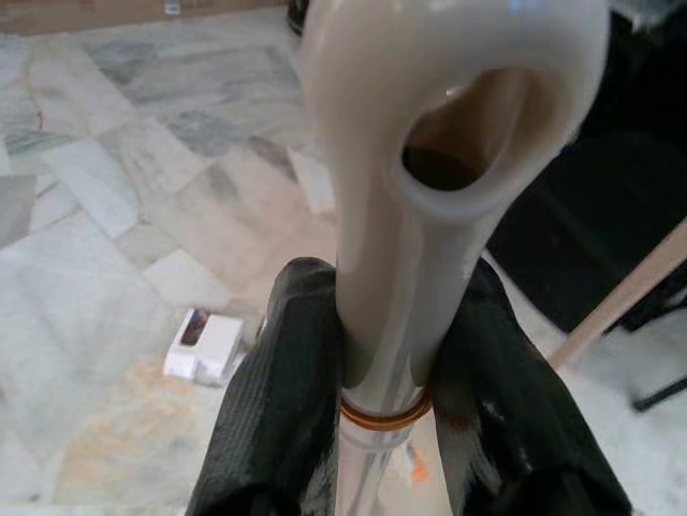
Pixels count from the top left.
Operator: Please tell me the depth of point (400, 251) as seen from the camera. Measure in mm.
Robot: It's roughly 60 mm from the lens.
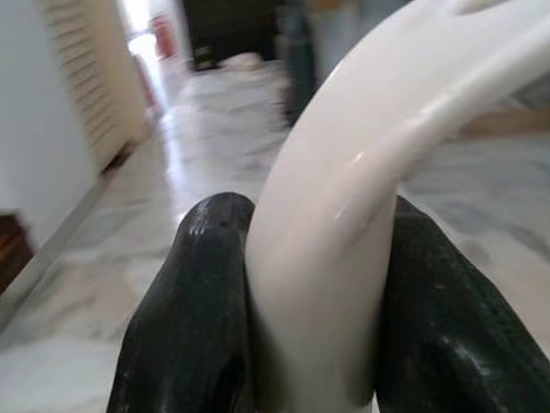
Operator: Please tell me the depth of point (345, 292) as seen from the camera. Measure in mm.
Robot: It's roughly 60 mm from the lens.
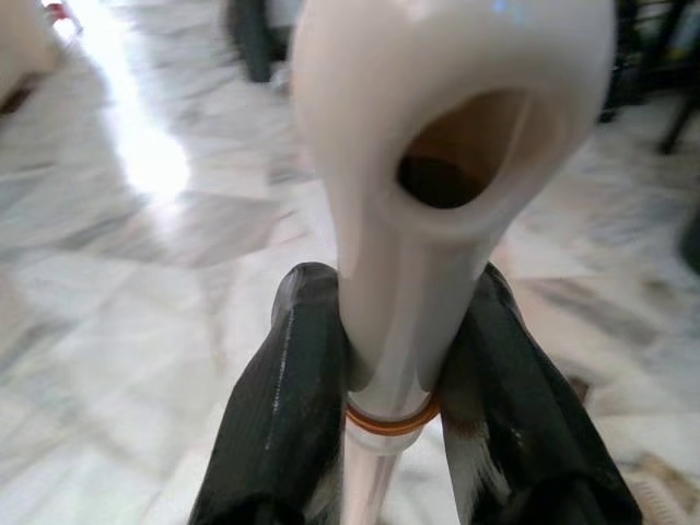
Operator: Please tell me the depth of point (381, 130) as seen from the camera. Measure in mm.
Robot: It's roughly 63 mm from the lens.
